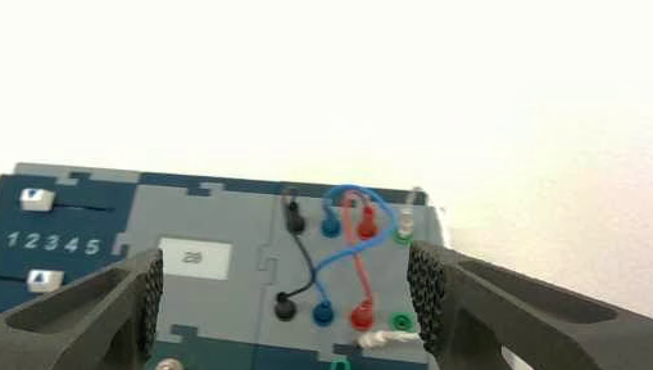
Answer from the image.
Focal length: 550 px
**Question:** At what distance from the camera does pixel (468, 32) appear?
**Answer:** ~534 mm

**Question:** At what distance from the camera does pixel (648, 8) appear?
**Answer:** ~554 mm

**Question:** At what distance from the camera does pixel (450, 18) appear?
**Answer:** ~542 mm

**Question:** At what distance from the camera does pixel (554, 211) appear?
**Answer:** ~455 mm

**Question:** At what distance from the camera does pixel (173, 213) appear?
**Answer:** ~360 mm

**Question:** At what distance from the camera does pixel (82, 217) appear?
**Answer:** ~357 mm

